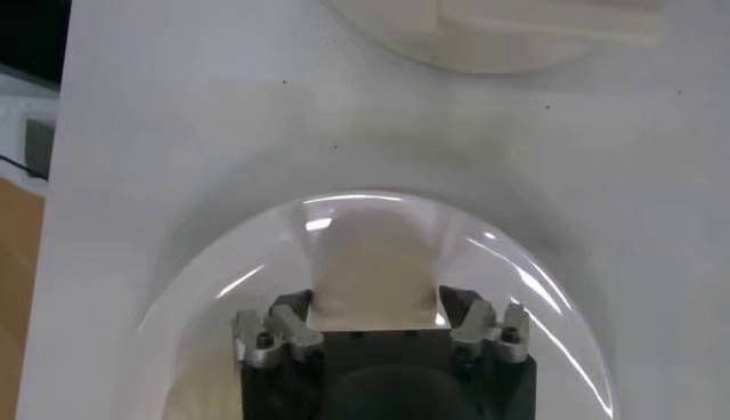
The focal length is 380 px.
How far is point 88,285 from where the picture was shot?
261 mm

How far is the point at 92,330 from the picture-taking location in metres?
0.26

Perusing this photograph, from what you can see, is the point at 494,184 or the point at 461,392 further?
the point at 494,184

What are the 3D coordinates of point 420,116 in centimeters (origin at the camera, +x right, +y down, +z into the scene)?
(3.8, -7.2, 27.2)

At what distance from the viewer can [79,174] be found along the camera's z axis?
0.872 ft

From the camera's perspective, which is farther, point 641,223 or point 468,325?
point 641,223

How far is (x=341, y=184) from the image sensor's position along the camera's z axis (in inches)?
10.57

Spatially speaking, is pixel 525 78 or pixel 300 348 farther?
pixel 525 78

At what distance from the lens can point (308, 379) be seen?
13.6 centimetres

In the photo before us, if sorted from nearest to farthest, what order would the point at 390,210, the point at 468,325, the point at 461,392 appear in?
the point at 461,392 → the point at 468,325 → the point at 390,210

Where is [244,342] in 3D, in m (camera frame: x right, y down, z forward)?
(-0.047, 0.048, 0.144)

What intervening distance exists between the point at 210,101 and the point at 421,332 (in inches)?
8.69

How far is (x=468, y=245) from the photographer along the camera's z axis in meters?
0.25

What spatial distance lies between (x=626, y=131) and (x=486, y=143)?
10.4cm

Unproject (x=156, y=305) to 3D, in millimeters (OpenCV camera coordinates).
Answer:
(-132, 55, 234)

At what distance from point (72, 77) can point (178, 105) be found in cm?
8.0

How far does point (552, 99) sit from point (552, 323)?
0.16 m

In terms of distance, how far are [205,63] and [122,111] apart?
0.07 m

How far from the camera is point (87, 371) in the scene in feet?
0.84

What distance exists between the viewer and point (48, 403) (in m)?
0.26

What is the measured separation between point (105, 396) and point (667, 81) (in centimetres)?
46.1

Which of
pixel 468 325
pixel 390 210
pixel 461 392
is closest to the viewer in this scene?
pixel 461 392

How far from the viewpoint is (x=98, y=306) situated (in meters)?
0.26
